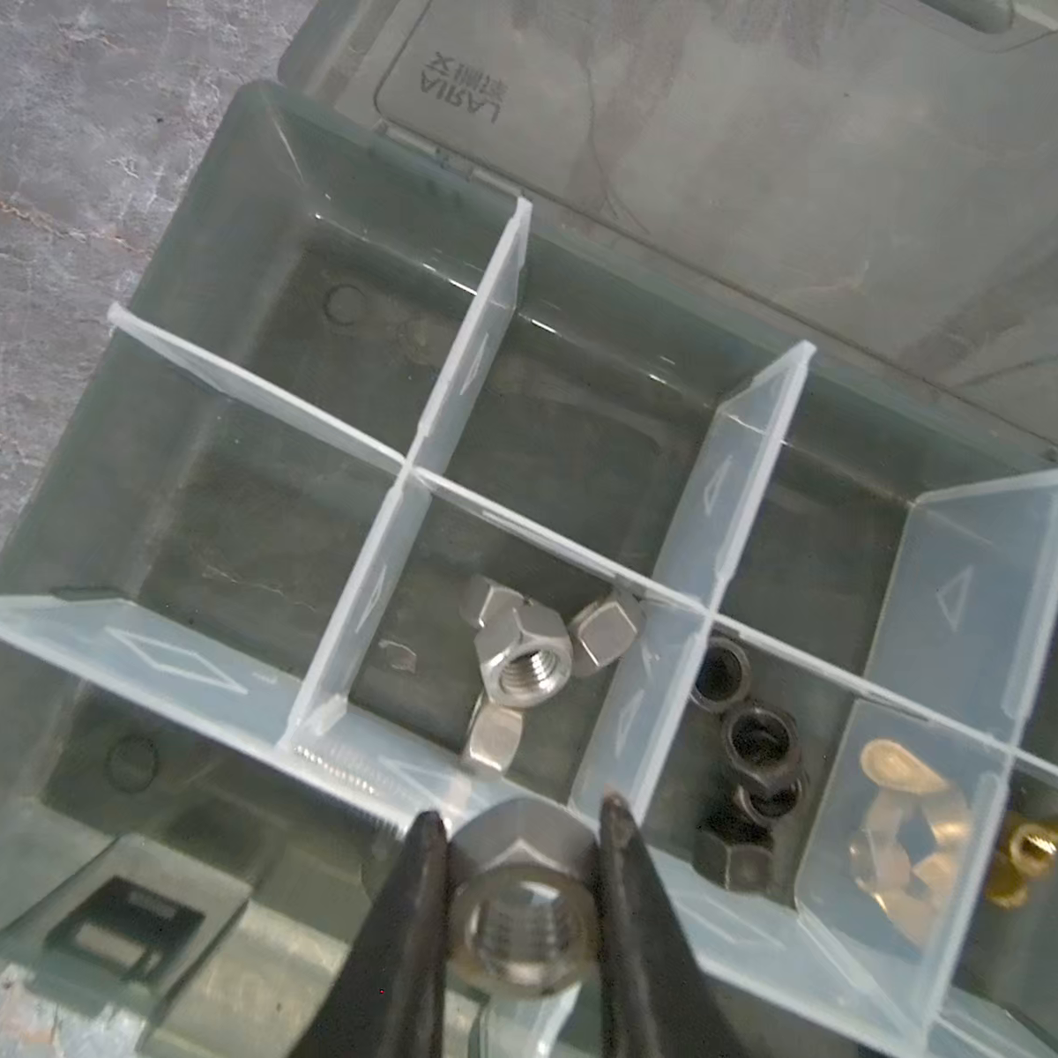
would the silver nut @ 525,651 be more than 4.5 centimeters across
No.

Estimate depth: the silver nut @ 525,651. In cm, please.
The silver nut @ 525,651 sits about 14.9 centimeters away.

